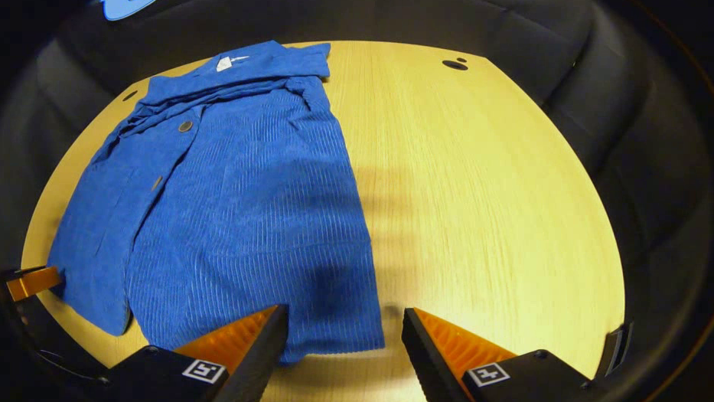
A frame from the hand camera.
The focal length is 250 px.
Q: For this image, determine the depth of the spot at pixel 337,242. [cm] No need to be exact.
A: About 17 cm.
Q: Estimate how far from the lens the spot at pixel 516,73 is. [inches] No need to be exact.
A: About 20 in.
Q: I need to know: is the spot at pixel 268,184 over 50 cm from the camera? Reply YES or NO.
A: NO.
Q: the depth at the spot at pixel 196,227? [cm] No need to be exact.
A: About 17 cm.
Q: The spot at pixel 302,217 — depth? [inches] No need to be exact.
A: About 7 in.
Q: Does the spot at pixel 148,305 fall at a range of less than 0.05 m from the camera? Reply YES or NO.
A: NO.
